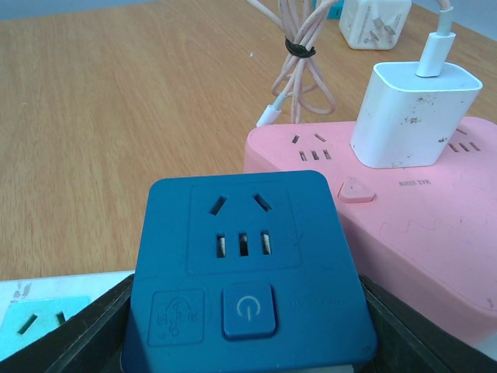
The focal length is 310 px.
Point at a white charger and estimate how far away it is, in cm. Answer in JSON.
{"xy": [411, 116], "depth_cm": 12.7}
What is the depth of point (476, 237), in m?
0.12
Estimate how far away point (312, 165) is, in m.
0.15
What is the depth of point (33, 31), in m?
0.36
